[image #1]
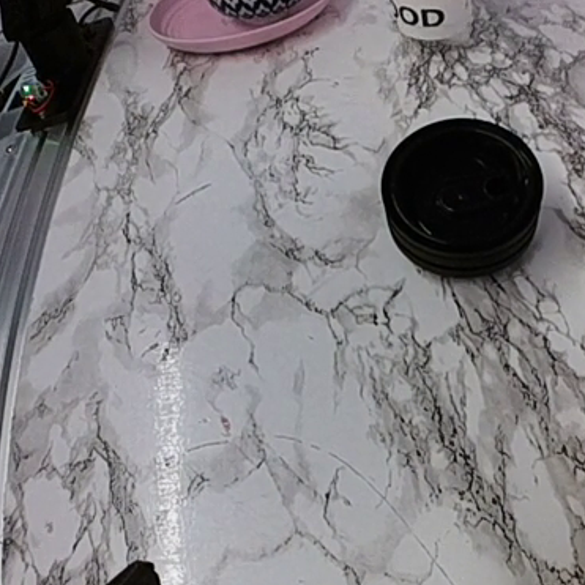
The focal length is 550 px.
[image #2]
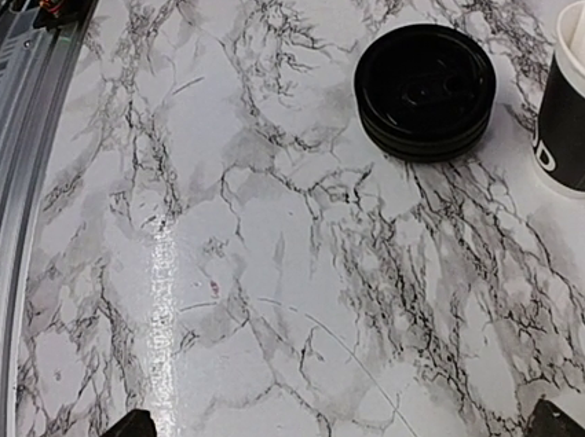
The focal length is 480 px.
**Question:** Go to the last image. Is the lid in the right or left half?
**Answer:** right

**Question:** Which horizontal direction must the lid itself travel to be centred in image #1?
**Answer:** left

